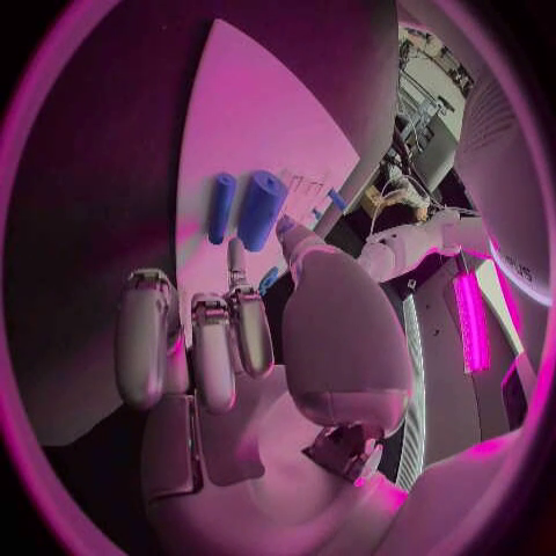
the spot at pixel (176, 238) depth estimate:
0.108 metres.
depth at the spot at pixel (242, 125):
0.085 metres.
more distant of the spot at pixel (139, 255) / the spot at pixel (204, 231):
The spot at pixel (204, 231).
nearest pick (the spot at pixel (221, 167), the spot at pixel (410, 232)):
The spot at pixel (221, 167).
